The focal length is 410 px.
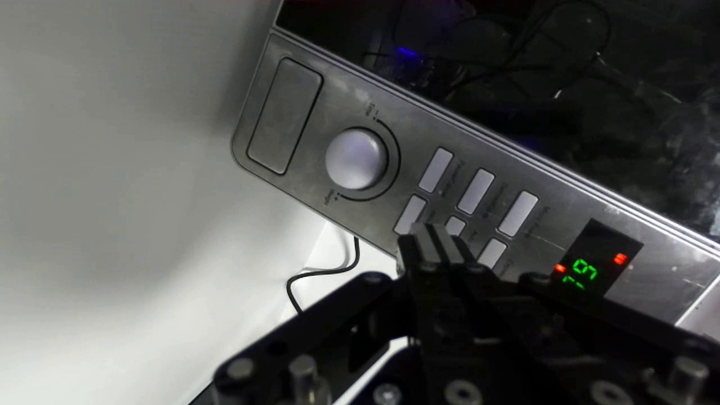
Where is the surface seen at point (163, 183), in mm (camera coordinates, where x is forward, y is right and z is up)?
(237, -113, 12)

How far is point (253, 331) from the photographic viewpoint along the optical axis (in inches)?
23.60

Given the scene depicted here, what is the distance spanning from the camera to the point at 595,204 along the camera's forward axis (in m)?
0.184

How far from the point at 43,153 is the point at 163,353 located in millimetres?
248

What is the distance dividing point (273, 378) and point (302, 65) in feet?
0.569

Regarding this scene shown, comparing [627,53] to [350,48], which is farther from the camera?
[350,48]

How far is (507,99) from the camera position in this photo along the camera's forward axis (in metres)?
0.188

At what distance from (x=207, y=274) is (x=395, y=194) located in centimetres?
21.6

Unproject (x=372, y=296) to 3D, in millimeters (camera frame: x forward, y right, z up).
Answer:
(112, 3, -25)

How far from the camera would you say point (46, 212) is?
0.176 m

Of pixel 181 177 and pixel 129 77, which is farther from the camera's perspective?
pixel 181 177

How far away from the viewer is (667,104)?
168 millimetres

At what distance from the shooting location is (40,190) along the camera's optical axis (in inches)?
6.61

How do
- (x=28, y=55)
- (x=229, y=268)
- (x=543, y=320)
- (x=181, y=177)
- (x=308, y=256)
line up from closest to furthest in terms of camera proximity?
(x=543, y=320) → (x=28, y=55) → (x=181, y=177) → (x=229, y=268) → (x=308, y=256)

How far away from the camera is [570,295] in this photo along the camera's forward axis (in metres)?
0.118

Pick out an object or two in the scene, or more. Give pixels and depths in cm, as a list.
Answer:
- lit display (597, 258): 18.7 cm

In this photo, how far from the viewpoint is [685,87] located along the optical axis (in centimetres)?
16.5

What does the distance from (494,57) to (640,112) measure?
0.065 meters
